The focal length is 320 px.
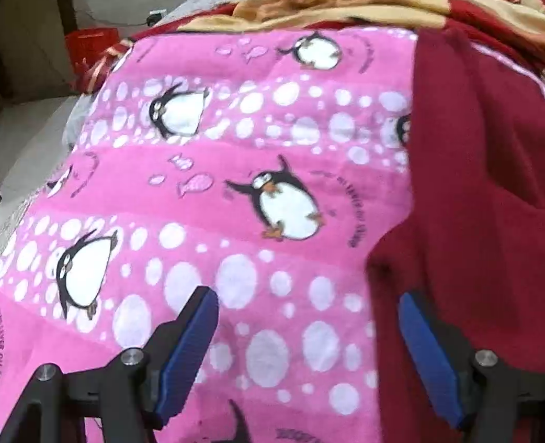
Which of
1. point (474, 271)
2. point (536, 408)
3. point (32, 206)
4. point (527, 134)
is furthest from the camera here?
point (32, 206)

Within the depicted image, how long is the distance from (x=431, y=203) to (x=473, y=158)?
0.04 meters

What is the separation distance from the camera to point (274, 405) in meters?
0.12

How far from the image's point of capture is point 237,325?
0.435 feet

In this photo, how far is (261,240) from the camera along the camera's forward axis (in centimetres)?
15.2

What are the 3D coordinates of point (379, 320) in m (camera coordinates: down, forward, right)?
(0.045, 0.133, 0.047)

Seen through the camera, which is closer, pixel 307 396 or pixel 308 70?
pixel 307 396

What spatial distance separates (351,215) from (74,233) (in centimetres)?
16.2

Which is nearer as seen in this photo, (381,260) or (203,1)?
(381,260)

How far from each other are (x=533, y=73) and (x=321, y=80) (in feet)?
0.77

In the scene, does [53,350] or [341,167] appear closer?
[53,350]

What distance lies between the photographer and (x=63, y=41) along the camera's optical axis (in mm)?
1105

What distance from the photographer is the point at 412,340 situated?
9.7cm

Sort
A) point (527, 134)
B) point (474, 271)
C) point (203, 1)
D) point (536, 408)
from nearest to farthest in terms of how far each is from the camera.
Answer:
1. point (536, 408)
2. point (474, 271)
3. point (527, 134)
4. point (203, 1)

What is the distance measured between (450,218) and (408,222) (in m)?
0.02

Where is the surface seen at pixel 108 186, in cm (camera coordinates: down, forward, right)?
(-2.1, 18.9, -10.7)

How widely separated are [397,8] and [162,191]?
0.848 feet

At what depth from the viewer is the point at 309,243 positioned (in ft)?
0.51

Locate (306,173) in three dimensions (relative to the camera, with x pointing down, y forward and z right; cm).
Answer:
(-2.7, 18.0, 1.9)

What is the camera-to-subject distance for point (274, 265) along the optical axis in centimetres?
14.7

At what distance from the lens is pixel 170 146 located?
209mm

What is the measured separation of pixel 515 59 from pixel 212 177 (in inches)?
12.12

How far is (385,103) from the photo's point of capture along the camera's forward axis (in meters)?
0.20
